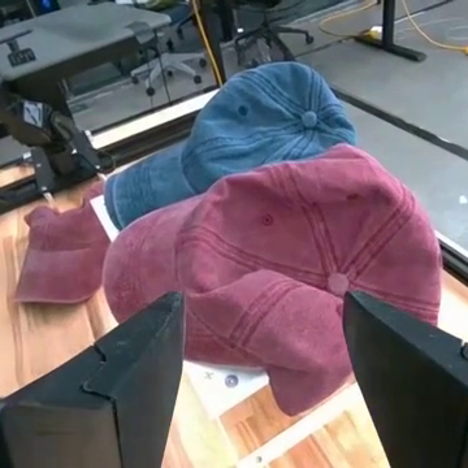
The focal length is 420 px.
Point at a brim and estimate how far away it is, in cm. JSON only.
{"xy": [148, 186], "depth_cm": 41.1}
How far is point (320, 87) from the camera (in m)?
0.414
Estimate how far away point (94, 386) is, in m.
0.060
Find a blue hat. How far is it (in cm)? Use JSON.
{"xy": [272, 118], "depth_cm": 41.8}
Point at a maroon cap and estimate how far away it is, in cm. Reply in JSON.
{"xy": [304, 232], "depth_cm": 31.2}
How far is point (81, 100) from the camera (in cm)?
356.8
